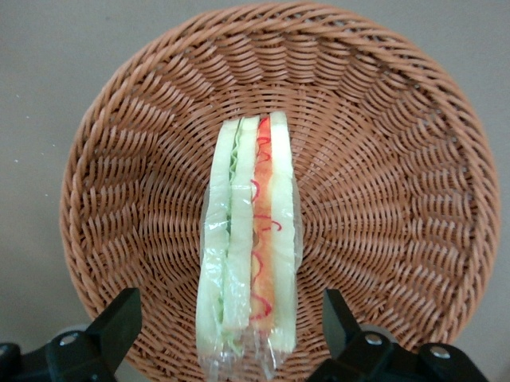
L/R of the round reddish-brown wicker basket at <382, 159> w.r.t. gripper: right
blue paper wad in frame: no
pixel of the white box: can't see any white box
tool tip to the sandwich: 33 millimetres
